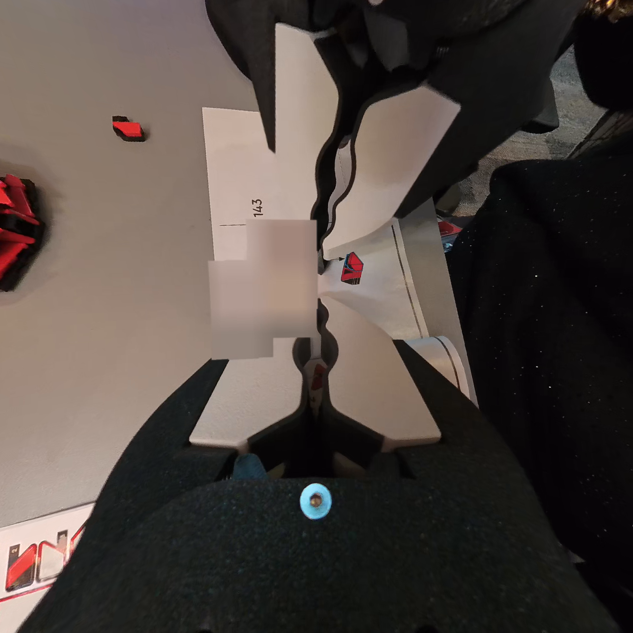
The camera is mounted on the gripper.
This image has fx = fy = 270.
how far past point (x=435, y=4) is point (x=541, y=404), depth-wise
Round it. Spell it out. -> twelve centimetres
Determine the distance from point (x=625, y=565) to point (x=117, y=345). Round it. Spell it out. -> thirty-three centimetres
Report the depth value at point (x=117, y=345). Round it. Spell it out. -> fourteen centimetres
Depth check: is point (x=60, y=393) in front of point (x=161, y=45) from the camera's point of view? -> yes
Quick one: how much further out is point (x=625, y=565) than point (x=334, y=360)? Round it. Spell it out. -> seven centimetres
